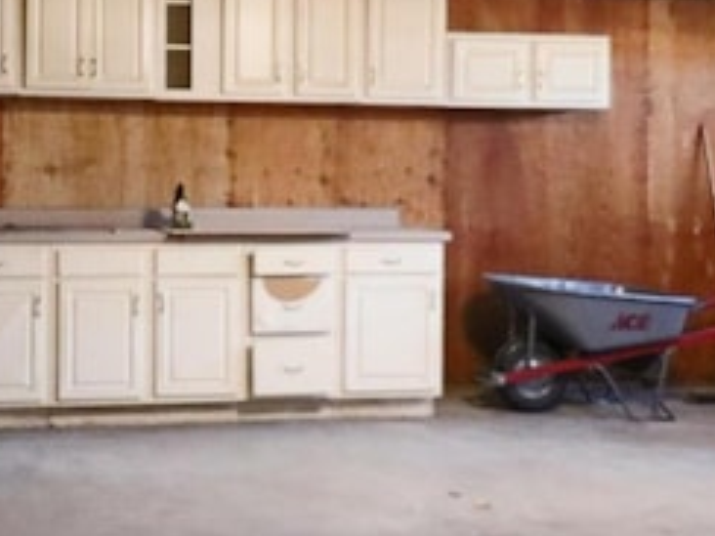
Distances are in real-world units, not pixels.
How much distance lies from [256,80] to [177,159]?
0.62 meters

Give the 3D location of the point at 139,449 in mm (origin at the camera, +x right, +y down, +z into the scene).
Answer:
(-950, 790, 5897)

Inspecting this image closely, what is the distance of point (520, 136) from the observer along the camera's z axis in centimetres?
776

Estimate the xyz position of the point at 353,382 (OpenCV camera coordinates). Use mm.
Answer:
(-26, 562, 6753)

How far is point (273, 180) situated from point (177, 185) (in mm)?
531

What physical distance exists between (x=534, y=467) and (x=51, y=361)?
2260mm

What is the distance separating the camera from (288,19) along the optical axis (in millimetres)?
6945

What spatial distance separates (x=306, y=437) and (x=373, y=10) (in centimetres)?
225

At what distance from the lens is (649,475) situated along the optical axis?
5539 mm

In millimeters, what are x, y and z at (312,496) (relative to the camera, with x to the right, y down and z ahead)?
(-170, 847, 5069)

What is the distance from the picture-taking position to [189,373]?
21.3 ft

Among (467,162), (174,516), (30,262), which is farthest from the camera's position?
(467,162)

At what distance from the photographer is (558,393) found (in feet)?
23.4

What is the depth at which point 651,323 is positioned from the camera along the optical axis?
7.02m

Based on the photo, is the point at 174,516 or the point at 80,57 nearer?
the point at 174,516

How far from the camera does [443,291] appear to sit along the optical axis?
751 cm

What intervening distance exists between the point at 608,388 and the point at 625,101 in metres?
1.64

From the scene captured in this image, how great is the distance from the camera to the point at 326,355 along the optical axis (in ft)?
22.0

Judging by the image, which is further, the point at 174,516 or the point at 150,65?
the point at 150,65

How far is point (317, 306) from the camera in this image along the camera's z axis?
21.8ft

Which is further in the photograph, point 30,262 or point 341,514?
point 30,262

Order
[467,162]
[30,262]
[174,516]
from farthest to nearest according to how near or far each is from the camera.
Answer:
[467,162] > [30,262] > [174,516]

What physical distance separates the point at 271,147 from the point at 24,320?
175 centimetres
